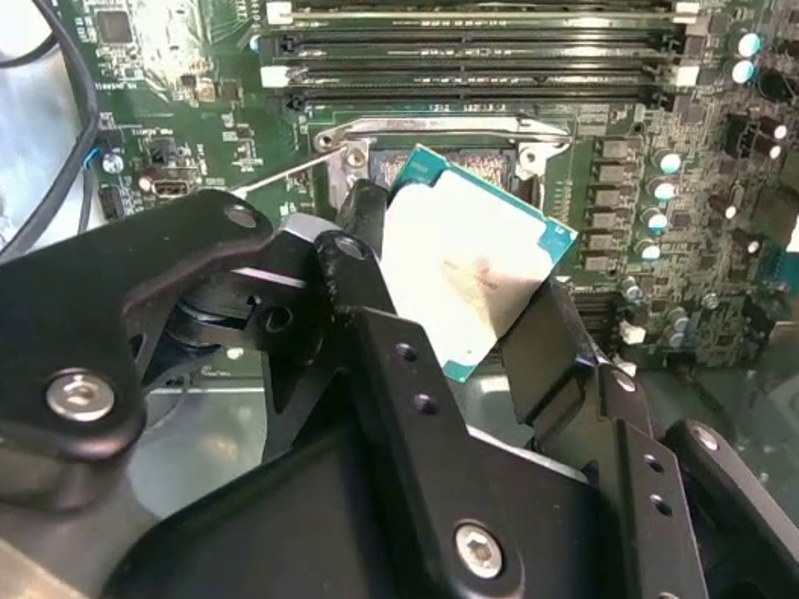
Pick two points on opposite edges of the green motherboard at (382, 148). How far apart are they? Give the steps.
Actual size ≈ 28.4 cm
Edges: (103, 148), (795, 148)
Size in pixels = 795 − 103 = 692 px
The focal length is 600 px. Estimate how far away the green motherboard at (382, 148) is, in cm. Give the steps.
Distance = focal length × actual size ÷ size in pixels = 600 × 28.4 ÷ 692 = 24.6 cm
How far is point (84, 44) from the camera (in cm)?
22.2
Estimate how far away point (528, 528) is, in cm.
7.7
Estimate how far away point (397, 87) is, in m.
0.231
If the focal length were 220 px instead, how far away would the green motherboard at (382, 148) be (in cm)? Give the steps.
Distance = focal length × actual size ÷ size in pixels = 220 × 28.4 ÷ 692 = 9.0 cm
